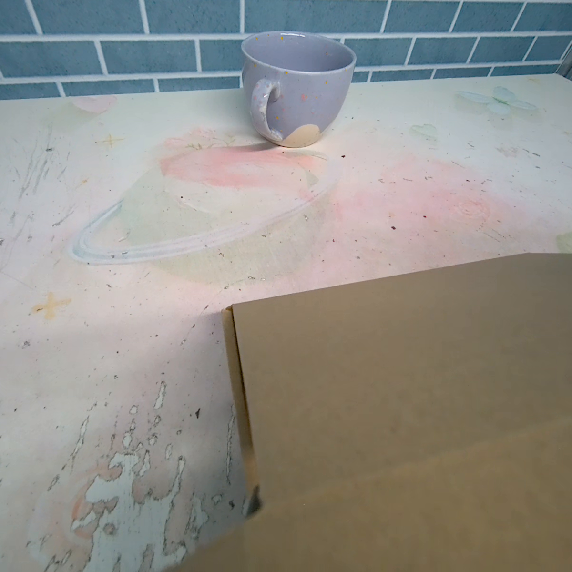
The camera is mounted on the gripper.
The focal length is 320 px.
What is the distance between the camera and the lilac cup? Roughly is fine.
32 cm

How broad is the lilac cup? Roughly is fine.
11 cm

